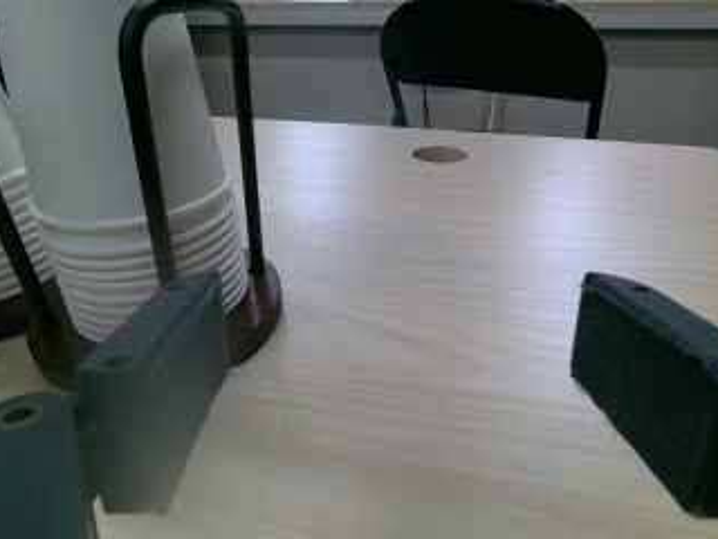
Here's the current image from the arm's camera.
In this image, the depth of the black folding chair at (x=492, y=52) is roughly 0.889 metres.
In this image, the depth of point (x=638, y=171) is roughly 0.395 metres.
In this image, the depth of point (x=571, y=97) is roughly 0.884 metres.
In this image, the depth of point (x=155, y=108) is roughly 0.158 metres.
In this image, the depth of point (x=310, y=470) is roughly 0.156 metres.
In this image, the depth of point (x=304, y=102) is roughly 1.631 metres.
